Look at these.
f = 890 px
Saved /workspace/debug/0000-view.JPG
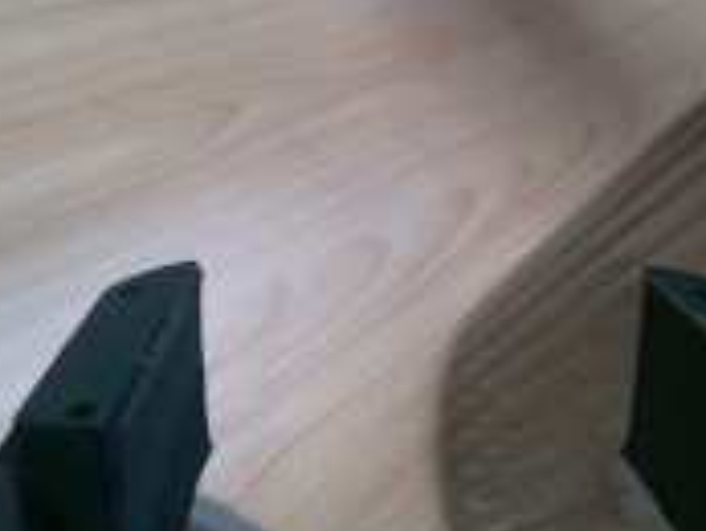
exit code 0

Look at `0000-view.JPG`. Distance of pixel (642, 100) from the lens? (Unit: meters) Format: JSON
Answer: {"value_m": 0.406}
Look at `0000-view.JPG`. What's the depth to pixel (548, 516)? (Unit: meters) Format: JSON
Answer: {"value_m": 0.228}
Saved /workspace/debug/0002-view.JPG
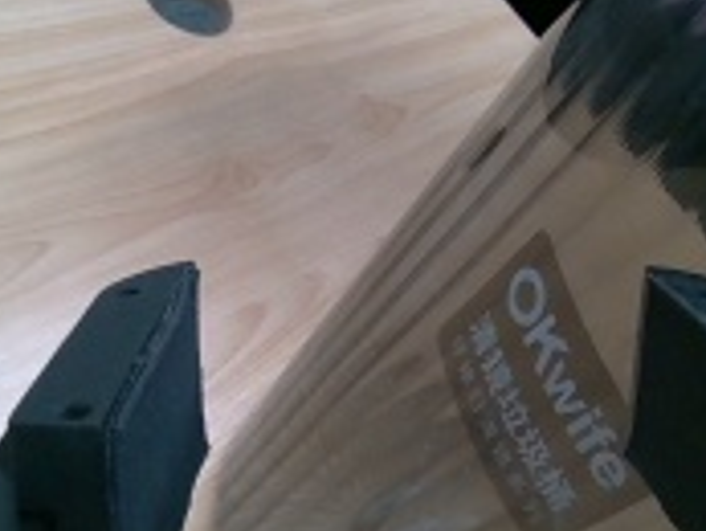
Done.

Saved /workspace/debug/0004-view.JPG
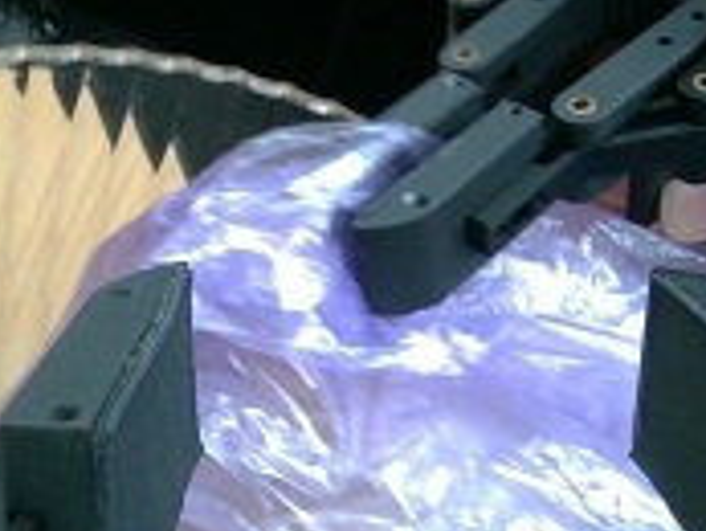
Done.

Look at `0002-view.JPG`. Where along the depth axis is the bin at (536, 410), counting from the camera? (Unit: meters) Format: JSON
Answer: {"value_m": 0.164}
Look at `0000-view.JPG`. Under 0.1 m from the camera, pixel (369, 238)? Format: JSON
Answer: {"value": false}
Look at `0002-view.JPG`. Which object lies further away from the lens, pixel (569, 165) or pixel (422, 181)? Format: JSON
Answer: {"value": "pixel (422, 181)"}
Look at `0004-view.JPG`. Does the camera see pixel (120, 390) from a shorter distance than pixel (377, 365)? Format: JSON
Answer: {"value": true}
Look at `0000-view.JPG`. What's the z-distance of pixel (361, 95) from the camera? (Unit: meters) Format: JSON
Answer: {"value_m": 0.325}
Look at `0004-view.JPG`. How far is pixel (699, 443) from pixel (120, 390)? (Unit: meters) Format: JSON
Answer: {"value_m": 0.057}
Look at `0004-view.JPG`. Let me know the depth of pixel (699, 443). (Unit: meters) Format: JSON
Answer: {"value_m": 0.088}
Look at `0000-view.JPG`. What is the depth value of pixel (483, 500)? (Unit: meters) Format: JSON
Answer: {"value_m": 0.248}
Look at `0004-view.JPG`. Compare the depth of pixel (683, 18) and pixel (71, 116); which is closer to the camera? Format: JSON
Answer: {"value": "pixel (683, 18)"}
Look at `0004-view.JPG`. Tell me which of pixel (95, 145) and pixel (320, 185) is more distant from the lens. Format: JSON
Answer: {"value": "pixel (95, 145)"}
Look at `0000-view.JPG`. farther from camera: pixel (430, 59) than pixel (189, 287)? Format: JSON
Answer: {"value": true}
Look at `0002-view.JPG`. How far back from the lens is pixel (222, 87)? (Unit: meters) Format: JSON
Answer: {"value_m": 0.439}
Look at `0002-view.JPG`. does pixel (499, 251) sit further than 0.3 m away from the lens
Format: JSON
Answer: {"value": false}
